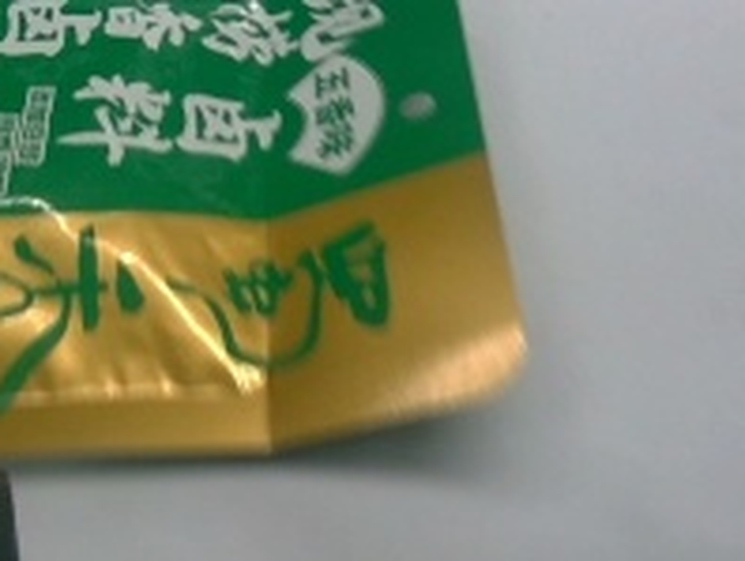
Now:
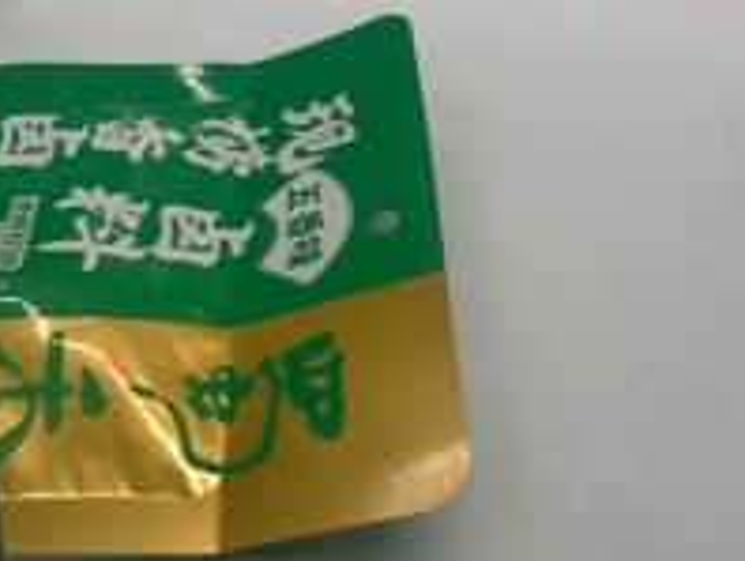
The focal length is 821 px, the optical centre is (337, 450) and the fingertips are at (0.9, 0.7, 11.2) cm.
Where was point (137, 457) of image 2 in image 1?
[179, 353]
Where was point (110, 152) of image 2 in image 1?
[126, 39]
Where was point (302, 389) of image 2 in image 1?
[344, 280]
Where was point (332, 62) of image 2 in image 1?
out of view
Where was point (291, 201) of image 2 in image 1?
[318, 88]
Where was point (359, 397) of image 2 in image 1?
[403, 285]
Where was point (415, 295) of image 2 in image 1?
[455, 179]
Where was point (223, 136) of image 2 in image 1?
[242, 21]
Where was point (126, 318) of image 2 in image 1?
[156, 212]
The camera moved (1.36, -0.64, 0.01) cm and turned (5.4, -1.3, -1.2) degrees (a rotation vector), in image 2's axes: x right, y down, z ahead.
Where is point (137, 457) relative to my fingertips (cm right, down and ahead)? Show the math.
Same point in image 1: (179, 353)
Lens distortion: small
Without the rotation = (179, 353) rotated by (-5.4, 1.3, 1.2) degrees = (200, 428)
Shift in x = 200 - 137 = 63 px
Pixels from centre = 200 - 337 = -137 px
Depth = (focal length * move right - pixels from centre * move ahead) / shift = (821 * 1.36 - (-137) * 0.01) / 63 = (1116.56 - (-1.37)) / 63 = 1117.93 / 63 = 17.7 cm
Right of the camera = (x - centre x) * depth / focal length = (137 - 337) * 17.7 / 821 = -4.3 cm
Down from the camera = (y - centre y) * depth / focal length = (457 - 450) * 17.7 / 821 = 0.2 cm
Offset = (right, down, depth) - fingertips = (-4.3, 0.2, 17.7) - (0.9, 0.7, 11.2) = (-5.2, -0.5, 6.5) cm
Between the fingers? no
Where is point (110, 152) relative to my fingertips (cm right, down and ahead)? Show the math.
Same point in image 1: (126, 39)
Lens distortion: small
Without the rotation = (126, 39) rotated by (-5.4, 1.3, 1.2) degrees = (161, 130)
Shift in x = 161 - 110 = 51 px
Pixels from centre = 161 - 337 = -176 px
Depth = (focal length * move right - pixels from centre * move ahead) / shift = (821 * 1.36 - (-176) * 0.01) / 51 = (1116.56 - (-1.76)) / 51 = 1118.32 / 51 = 21.9 cm
Right of the camera = (x - centre x) * depth / focal length = (110 - 337) * 21.9 / 821 = -6.1 cm
Down from the camera = (y - centre y) * depth / focal length = (152 - 450) * 21.9 / 821 = -7.9 cm
Offset = (right, down, depth) - fingertips = (-6.1, -7.9, 21.9) - (0.9, 0.7, 11.2) = (-7.0, -8.6, 10.7) cm
Between the fingers? no
